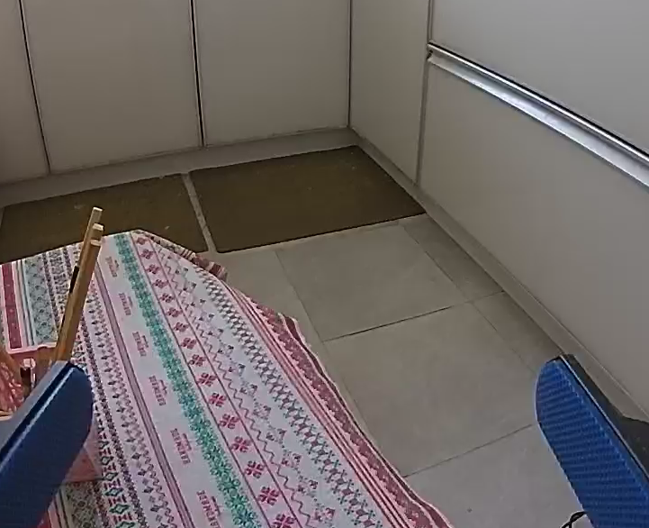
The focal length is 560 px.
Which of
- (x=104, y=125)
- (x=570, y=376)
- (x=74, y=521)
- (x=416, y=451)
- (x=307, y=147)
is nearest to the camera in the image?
(x=570, y=376)

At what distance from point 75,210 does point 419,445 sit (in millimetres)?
997

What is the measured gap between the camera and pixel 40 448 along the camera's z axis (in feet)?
0.287

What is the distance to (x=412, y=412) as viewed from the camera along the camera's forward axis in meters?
0.820

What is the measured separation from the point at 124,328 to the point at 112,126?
85.8 cm

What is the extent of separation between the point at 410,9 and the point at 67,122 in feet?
2.777

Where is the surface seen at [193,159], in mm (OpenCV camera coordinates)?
(-345, -274, 1420)

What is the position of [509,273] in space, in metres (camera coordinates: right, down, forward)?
(0.329, 0.021, 0.951)

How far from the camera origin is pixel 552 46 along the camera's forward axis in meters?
0.705

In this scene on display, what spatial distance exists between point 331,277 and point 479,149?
0.378 m

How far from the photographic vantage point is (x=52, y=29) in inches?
42.43

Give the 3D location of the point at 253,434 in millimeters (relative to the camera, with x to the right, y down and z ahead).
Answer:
(-62, 151, 473)

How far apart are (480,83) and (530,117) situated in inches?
5.35

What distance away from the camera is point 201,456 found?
45.1cm

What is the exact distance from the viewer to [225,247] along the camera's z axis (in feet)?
3.884

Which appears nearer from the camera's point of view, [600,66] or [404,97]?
[600,66]

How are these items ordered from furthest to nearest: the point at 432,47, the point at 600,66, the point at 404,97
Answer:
the point at 404,97 → the point at 432,47 → the point at 600,66

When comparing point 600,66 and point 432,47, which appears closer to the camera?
point 600,66

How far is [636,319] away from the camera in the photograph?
67.2cm

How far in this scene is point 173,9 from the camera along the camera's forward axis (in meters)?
1.159

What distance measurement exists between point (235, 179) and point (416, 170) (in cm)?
48.1

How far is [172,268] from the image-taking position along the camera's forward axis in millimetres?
669

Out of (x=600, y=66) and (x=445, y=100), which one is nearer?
(x=600, y=66)
